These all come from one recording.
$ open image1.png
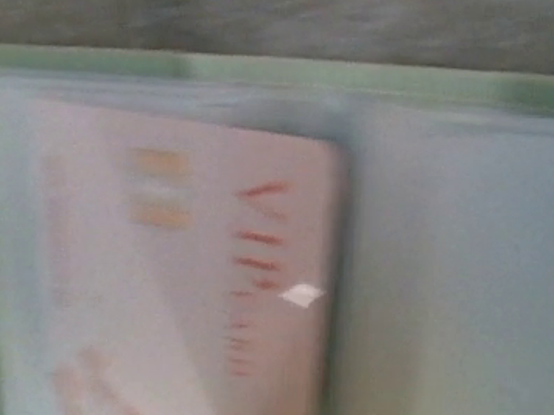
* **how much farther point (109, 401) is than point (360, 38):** 0.03 meters
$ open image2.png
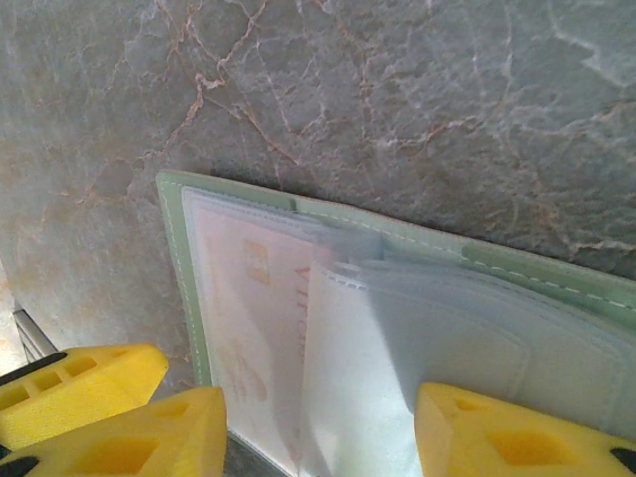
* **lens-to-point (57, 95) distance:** 0.21 meters
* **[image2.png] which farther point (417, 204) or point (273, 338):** point (273, 338)
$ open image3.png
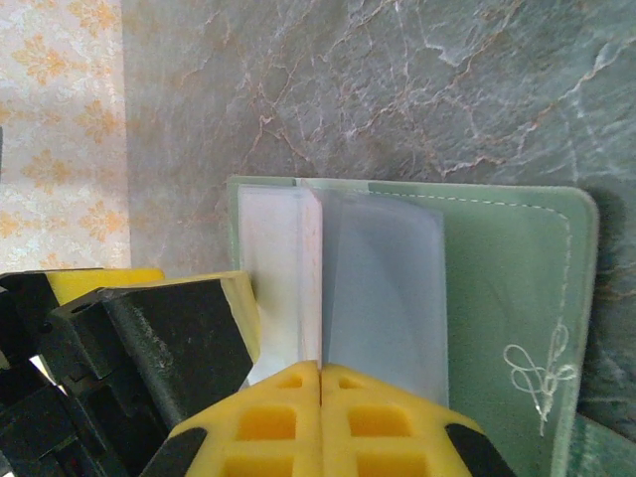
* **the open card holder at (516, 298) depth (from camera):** 0.08 meters
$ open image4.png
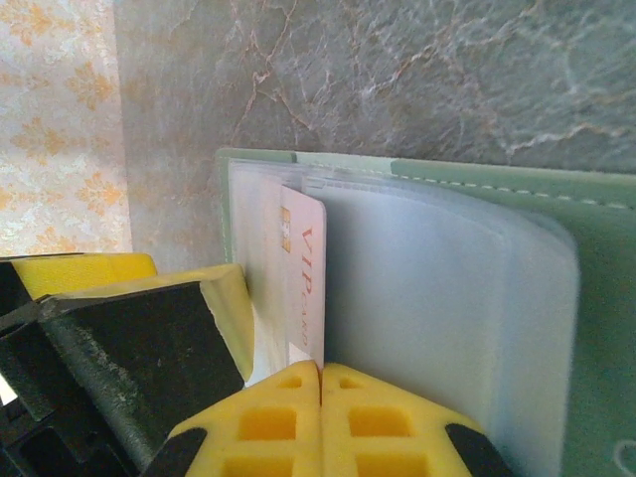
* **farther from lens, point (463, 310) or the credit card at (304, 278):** the credit card at (304, 278)
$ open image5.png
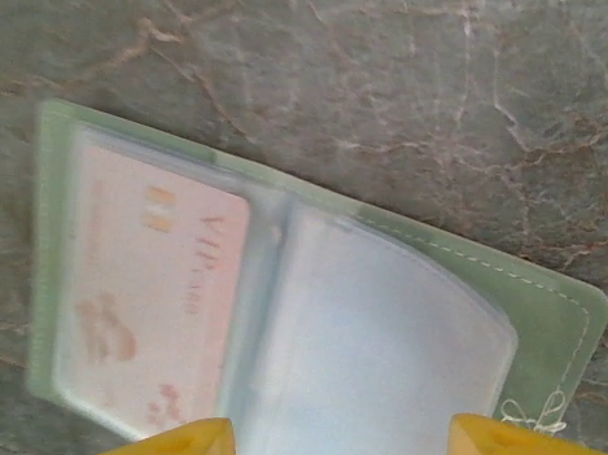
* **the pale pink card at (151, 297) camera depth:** 0.15 meters
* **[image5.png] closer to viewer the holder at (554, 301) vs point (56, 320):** the holder at (554, 301)
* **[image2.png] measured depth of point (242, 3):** 0.11 meters
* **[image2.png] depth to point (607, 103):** 0.06 meters
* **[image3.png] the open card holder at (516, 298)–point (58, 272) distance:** 0.22 meters
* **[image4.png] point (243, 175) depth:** 0.15 meters
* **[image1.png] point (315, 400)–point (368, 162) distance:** 0.04 meters
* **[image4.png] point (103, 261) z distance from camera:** 0.20 meters
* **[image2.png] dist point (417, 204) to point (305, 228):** 0.03 meters
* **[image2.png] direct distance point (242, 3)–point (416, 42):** 0.05 meters
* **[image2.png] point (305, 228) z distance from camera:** 0.10 meters
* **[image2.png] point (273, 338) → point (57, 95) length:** 0.18 meters
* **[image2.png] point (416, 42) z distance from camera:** 0.08 meters
